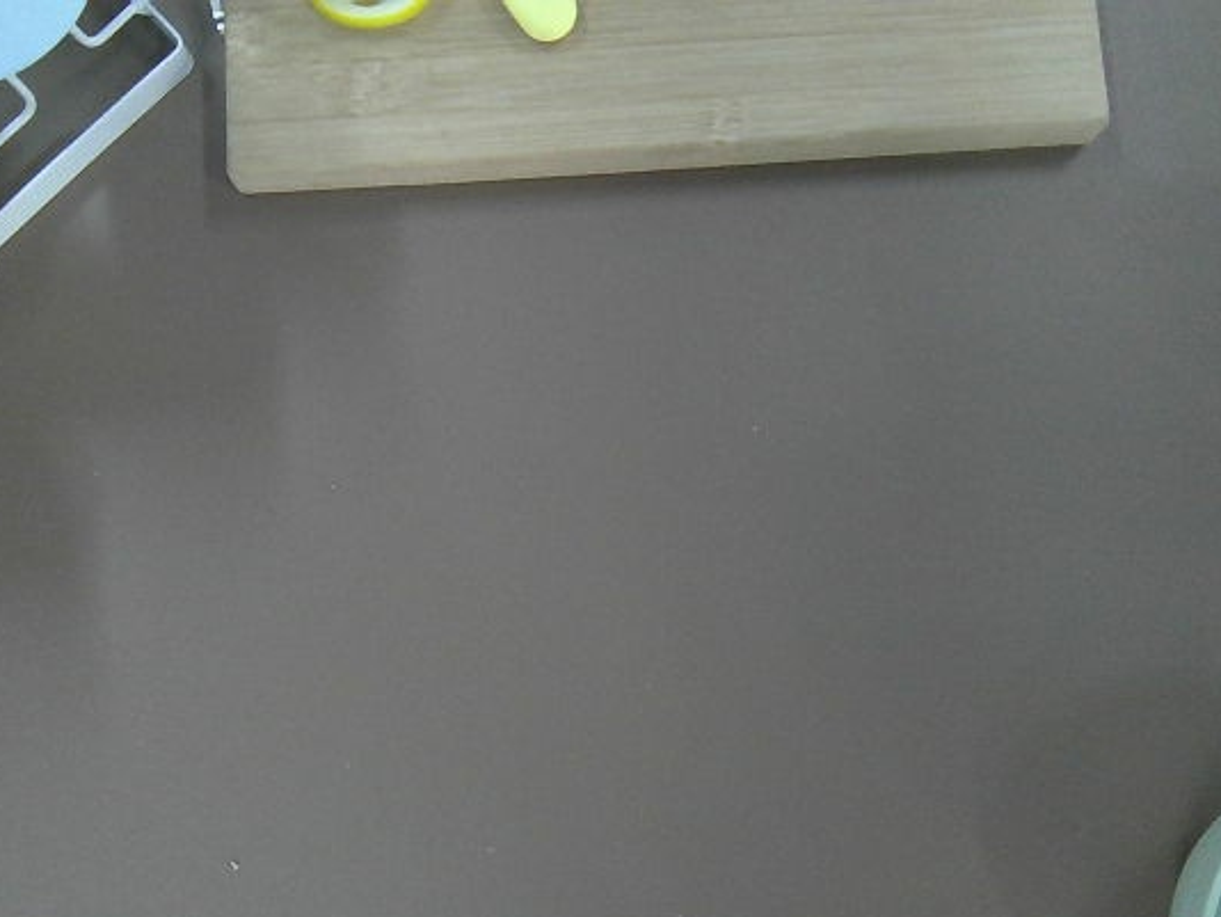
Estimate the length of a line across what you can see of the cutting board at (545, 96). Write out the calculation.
Physical span ~ 32.7 cm
Endpoints: (227, 96), (1105, 96)
Apparent span = 1105 - 227 = 878 px
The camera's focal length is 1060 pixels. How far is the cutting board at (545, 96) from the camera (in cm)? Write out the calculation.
Distance = focal length * physical span / apparent span = 1060 * 32.7 / 878 = 39.5 cm
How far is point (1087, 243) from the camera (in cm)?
40.2
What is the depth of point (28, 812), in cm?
38.3
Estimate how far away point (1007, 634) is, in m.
0.39
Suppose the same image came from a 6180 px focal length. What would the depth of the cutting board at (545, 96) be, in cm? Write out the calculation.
Distance = focal length * physical span / apparent span = 6180 * 32.7 / 878 = 230.2 cm
